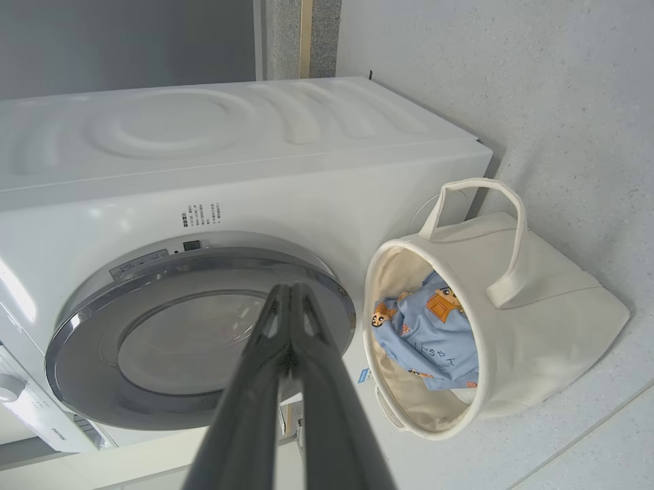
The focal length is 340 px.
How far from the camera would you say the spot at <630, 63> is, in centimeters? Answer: approximately 41.4 centimetres
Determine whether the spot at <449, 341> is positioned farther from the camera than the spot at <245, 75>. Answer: no
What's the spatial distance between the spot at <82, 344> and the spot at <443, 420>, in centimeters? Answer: approximately 54.7 centimetres
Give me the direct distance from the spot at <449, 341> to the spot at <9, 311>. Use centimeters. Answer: approximately 58.0 centimetres
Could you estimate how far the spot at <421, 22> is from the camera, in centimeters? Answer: approximately 73.8 centimetres
